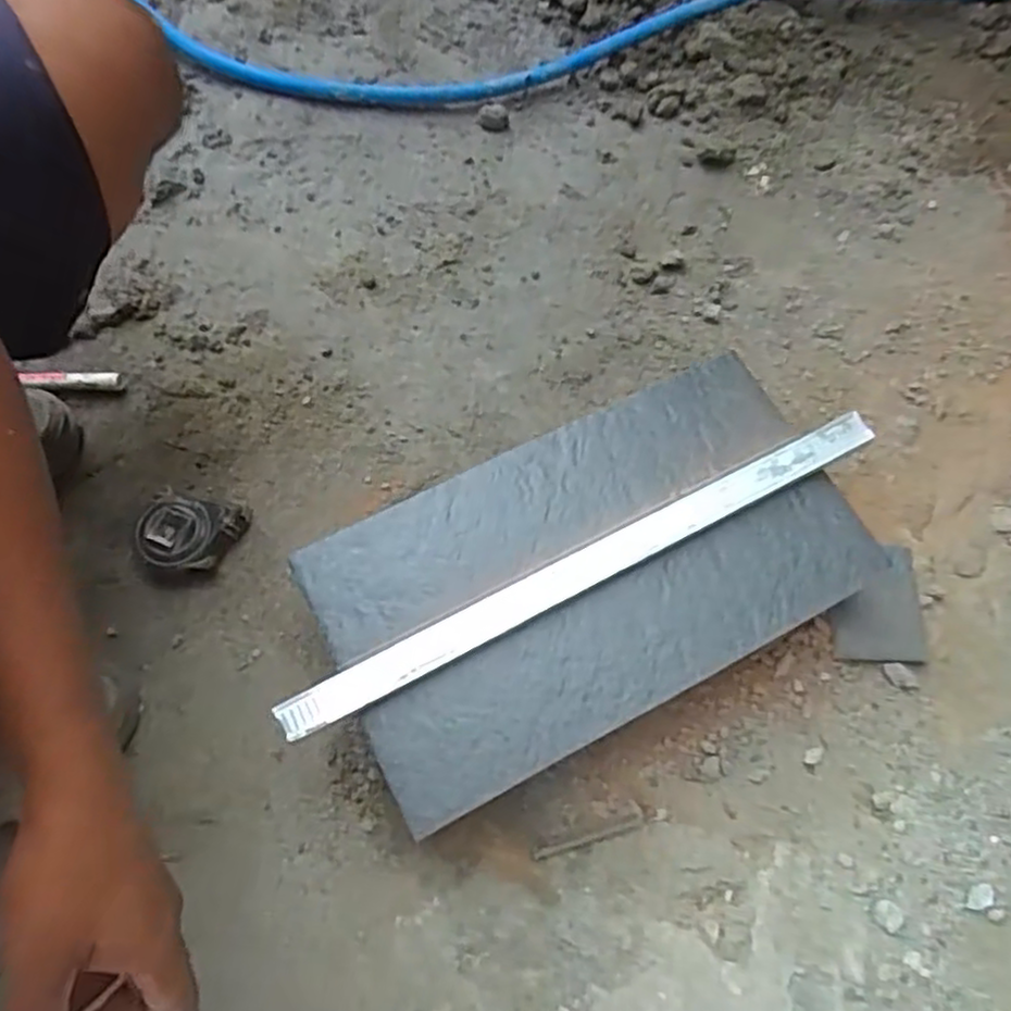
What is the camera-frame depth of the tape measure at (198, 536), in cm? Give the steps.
Edges: (134, 532), (246, 532)
Actual size across the view ~ 9.4 cm
Size in pixels = 246 - 134 = 112 px
Focal length ~ 770 px
Depth = focal length * actual size / size in pixels = 770 * 9.4 / 112 = 64.6 cm
